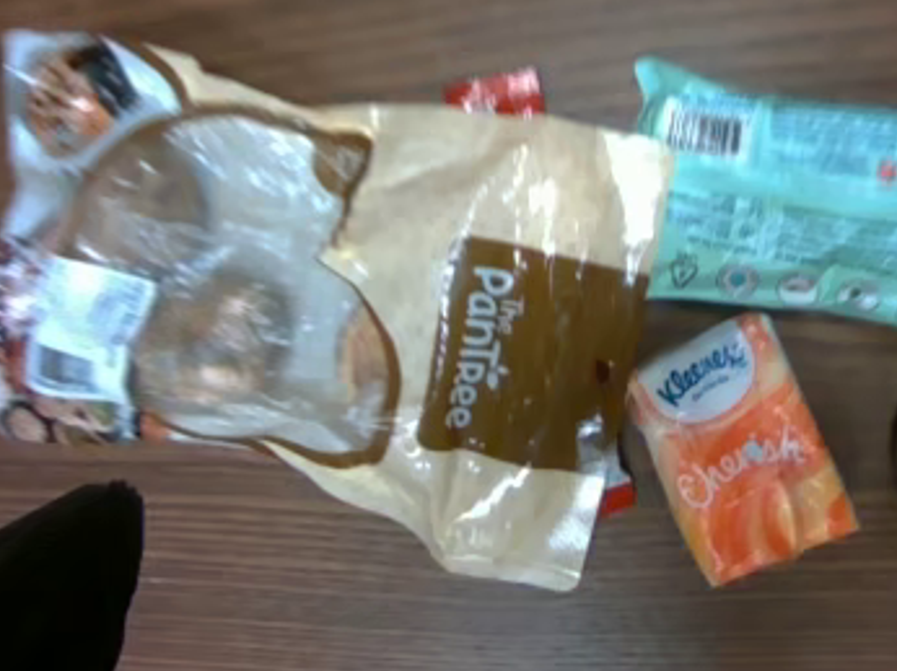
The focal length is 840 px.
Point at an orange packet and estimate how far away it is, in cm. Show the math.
Pixel: (719, 410)
Endpoints: (688, 344), (786, 561)
Apparent size = √((786 − 688)² + (561 − 344)²) = 238 px
Actual size ≈ 7.5 cm
Depth = focal length × actual size ÷ apparent size = 840 × 7.5 ÷ 238 = 26.5 cm
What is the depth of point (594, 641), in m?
0.294
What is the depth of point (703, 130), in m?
0.279
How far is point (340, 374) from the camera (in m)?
0.282
